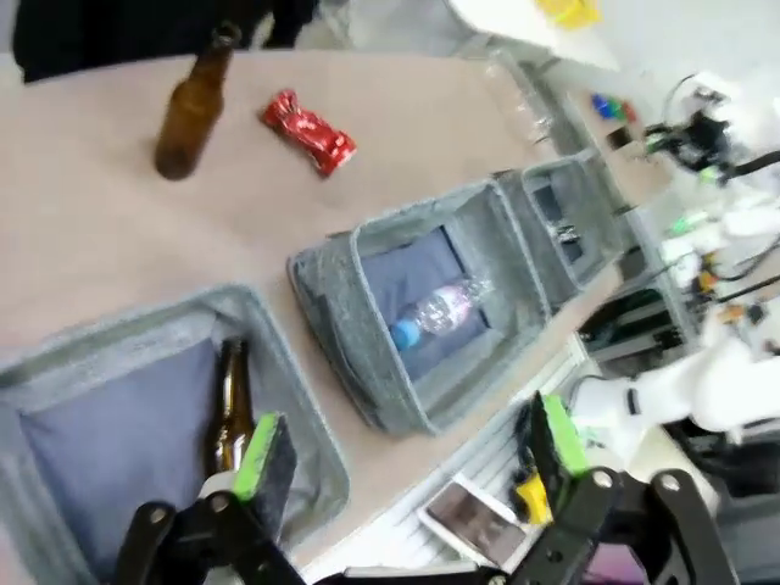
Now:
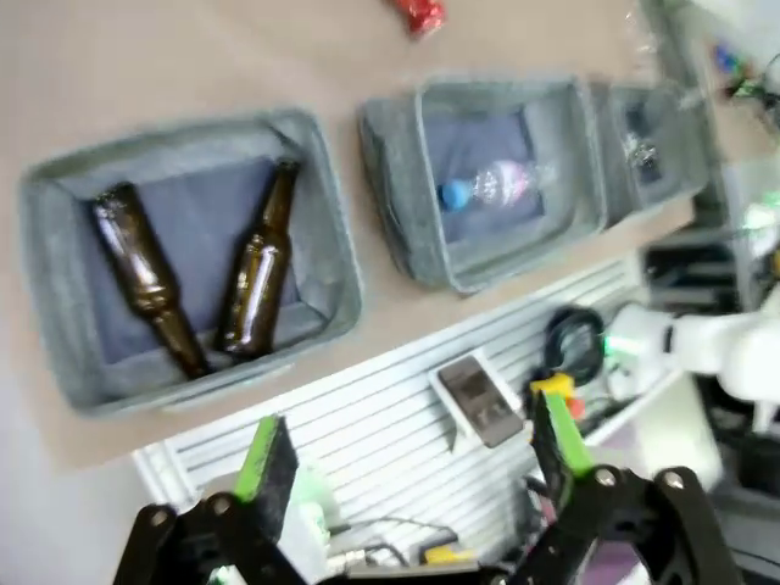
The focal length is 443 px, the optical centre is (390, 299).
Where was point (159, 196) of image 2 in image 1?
[103, 400]
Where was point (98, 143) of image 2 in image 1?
[31, 353]
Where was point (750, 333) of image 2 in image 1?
[708, 369]
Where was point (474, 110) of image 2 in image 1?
[401, 243]
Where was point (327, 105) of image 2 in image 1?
[257, 271]
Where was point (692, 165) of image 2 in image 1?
[610, 230]
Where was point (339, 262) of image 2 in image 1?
[311, 436]
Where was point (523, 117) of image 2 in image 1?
[447, 232]
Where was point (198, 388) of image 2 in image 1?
out of view
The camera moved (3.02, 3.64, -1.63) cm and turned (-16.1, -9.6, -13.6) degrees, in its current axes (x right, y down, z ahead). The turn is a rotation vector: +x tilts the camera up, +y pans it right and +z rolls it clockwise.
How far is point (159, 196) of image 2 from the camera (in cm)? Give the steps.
Match in image 1: (103, 400)
Lens distortion: too large to triangulate
Estimated depth ~ 37.9 cm
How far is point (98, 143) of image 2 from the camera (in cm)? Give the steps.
Match in image 1: (31, 353)
Lens distortion: too large to triangulate
Estimated depth ~ 28.4 cm
